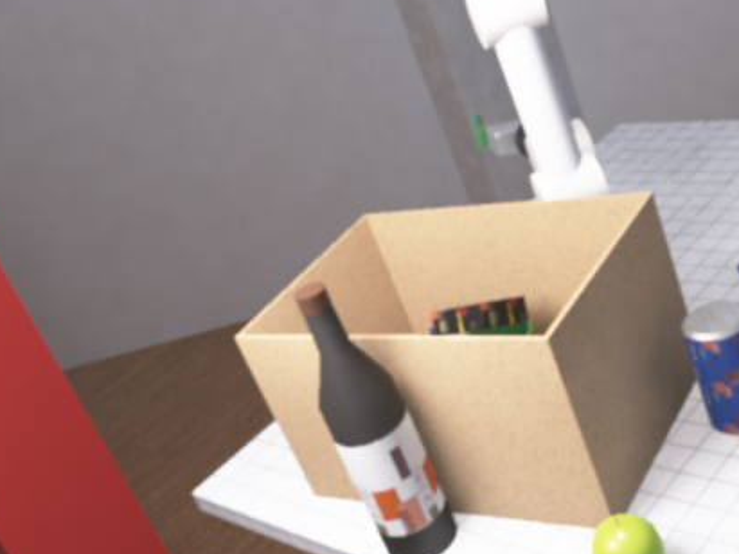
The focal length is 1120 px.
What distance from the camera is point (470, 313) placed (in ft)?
3.923

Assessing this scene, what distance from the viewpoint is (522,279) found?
4.186ft

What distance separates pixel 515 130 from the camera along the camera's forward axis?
60.65 inches

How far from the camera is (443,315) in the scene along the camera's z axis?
4.030 ft

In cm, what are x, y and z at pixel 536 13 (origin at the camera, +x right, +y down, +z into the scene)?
(18.5, -29.1, 121.8)

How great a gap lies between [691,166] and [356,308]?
63.1 cm

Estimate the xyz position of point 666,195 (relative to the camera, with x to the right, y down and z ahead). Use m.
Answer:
(0.435, -0.120, 1.608)

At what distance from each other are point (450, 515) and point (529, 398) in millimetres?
185

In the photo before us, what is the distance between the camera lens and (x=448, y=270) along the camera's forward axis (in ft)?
4.369

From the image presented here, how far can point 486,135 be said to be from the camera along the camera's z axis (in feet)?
5.194

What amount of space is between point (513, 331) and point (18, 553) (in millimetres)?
1436

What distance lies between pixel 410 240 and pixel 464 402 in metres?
0.332

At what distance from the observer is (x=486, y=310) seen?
1.187 meters

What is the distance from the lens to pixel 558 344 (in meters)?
0.963
